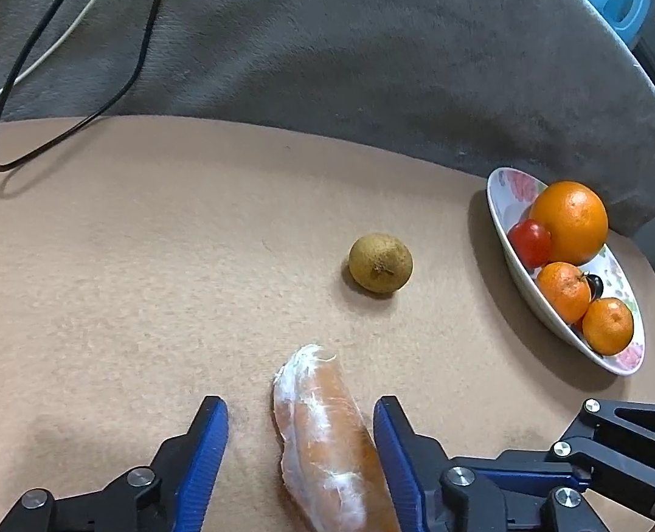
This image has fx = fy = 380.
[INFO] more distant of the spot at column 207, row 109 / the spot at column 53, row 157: The spot at column 207, row 109
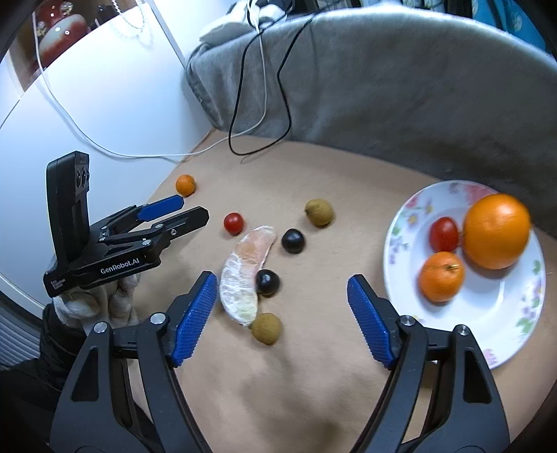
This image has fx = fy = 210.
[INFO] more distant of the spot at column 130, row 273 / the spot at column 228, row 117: The spot at column 228, row 117
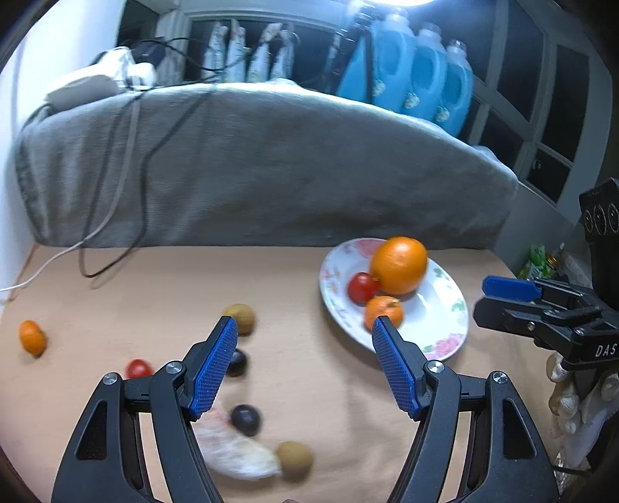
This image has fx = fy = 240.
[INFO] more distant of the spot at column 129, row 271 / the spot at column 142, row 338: The spot at column 129, row 271
